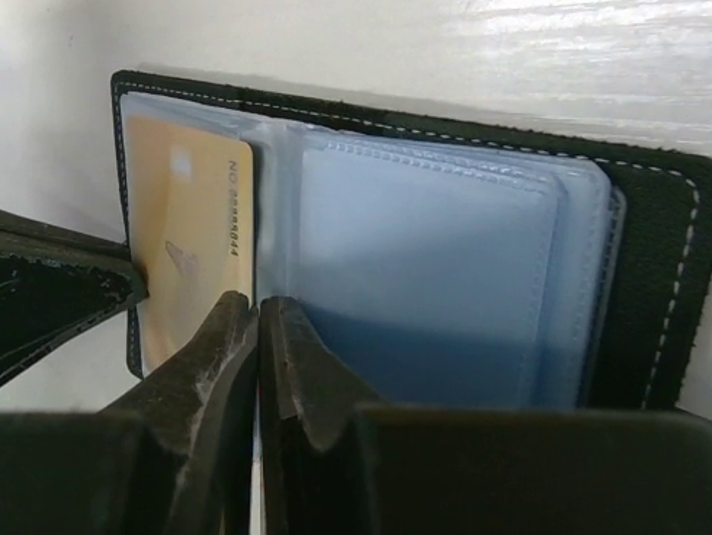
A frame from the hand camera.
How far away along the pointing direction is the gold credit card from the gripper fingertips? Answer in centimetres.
3.8
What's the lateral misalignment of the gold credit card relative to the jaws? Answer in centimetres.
1.8 left
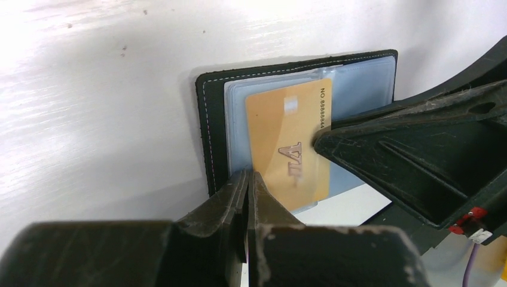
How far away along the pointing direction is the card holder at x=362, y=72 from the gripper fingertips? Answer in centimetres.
6.3
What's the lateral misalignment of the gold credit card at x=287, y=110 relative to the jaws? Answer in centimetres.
2.2 right
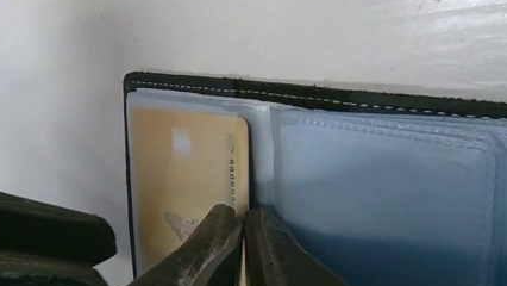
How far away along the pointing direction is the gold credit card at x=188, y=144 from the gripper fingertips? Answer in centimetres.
2.9
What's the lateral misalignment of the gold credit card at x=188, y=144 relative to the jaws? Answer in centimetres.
1.9 left
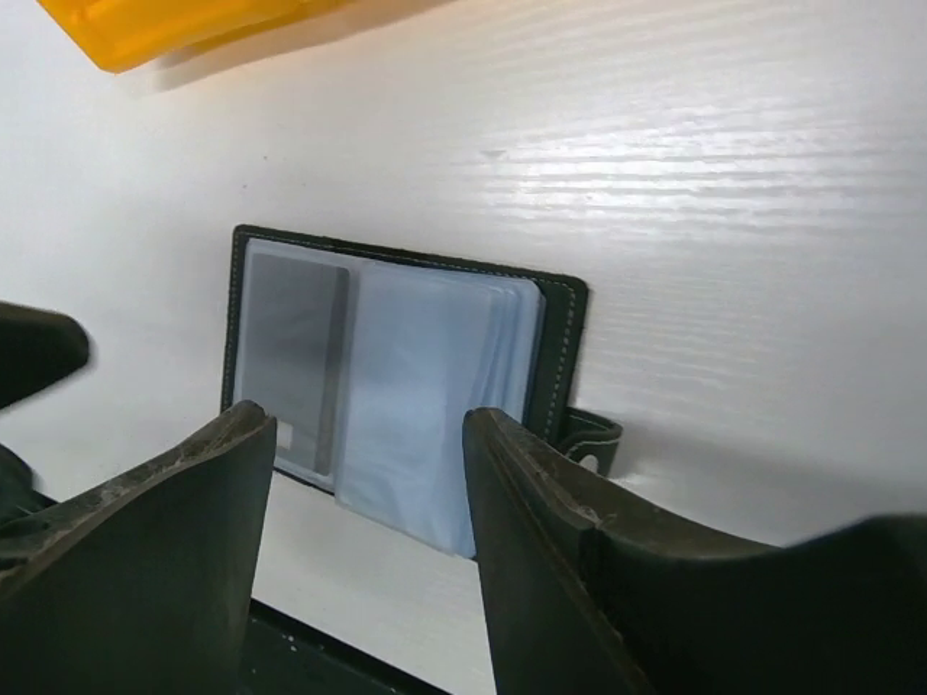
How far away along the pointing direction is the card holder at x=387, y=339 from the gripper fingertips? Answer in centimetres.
7.1
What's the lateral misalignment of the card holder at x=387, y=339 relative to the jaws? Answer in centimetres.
0.7 right
